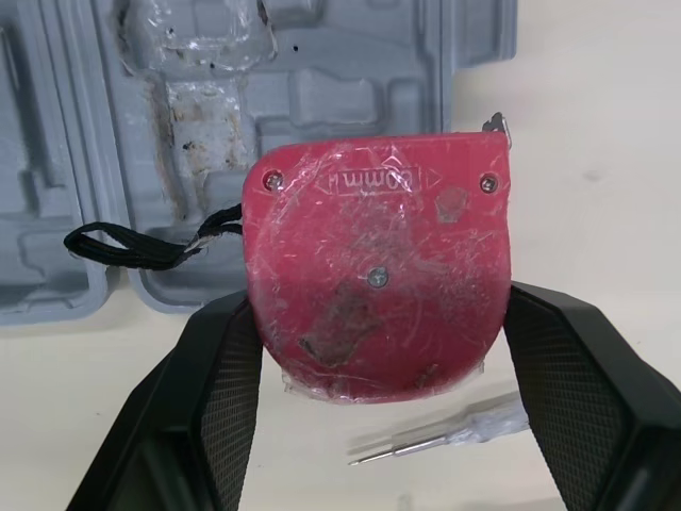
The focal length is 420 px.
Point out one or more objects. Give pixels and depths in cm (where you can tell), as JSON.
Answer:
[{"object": "red tape measure", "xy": [372, 267], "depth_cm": 8.8}, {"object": "thin clear-handled screwdriver", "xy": [457, 431]}]

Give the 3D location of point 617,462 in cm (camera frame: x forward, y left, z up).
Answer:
(6.1, -4.0, -3.0)

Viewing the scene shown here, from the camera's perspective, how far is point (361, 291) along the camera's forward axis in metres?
0.088

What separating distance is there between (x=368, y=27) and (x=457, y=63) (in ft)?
0.116

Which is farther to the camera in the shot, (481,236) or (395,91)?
(395,91)

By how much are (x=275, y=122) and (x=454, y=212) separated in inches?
3.72

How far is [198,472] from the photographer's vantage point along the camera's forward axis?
2.38 inches

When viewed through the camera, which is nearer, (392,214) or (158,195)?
(392,214)

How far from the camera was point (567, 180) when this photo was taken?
185 mm

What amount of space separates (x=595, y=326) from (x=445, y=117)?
10.0cm

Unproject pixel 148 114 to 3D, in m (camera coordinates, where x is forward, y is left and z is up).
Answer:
(0.148, 0.070, 0.051)

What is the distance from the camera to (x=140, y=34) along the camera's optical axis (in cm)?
14.9

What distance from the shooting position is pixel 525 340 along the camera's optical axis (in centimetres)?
9.2

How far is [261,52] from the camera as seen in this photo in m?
0.153

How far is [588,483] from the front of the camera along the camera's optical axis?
0.221 ft

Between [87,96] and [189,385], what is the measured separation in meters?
0.128

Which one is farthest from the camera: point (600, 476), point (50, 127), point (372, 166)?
point (50, 127)

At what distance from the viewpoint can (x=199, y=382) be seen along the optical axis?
64mm
